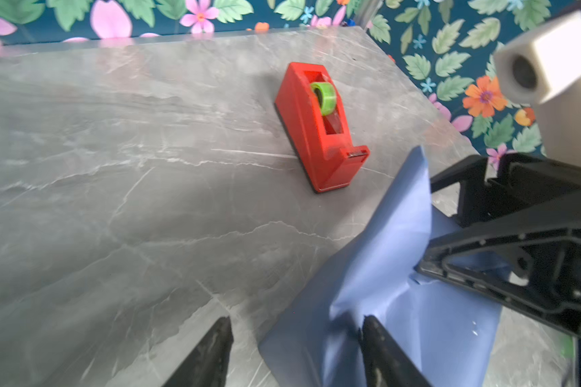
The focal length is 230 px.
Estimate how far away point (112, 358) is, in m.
0.162
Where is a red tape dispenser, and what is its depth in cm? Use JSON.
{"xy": [308, 100], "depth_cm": 27.5}
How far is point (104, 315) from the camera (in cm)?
17.0
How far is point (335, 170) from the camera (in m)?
0.265
